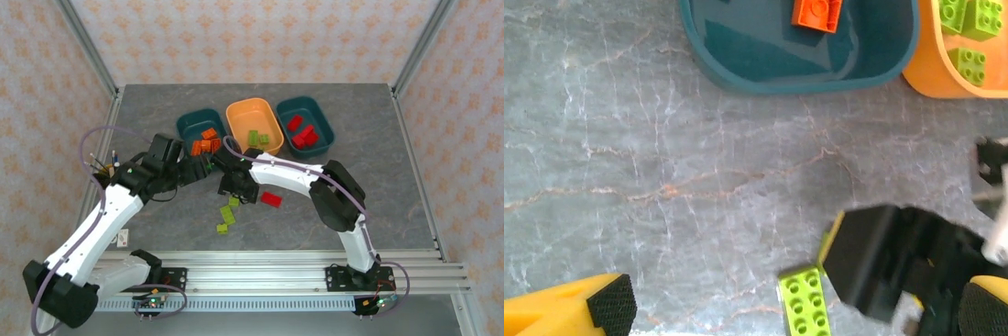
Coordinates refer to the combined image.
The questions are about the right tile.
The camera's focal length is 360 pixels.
To line the gripper up with the teal tray at (779,53), it should move 0.6 inches left and 0.9 inches up.
To be level with the teal tray at (779,53), the gripper must still advance 8.8 inches.
